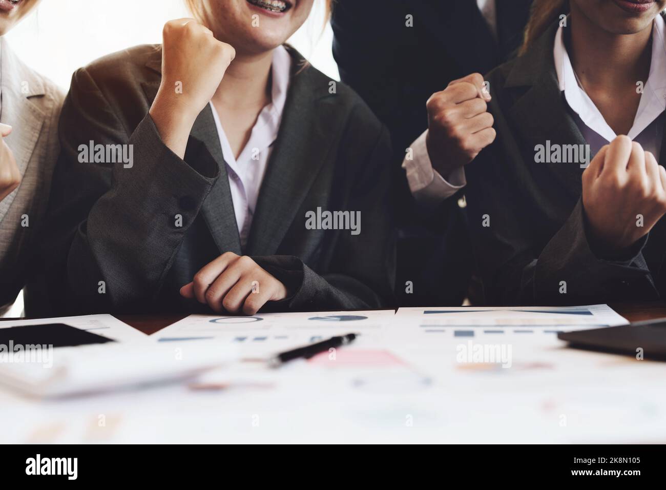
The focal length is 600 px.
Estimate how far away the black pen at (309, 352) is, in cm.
53.5
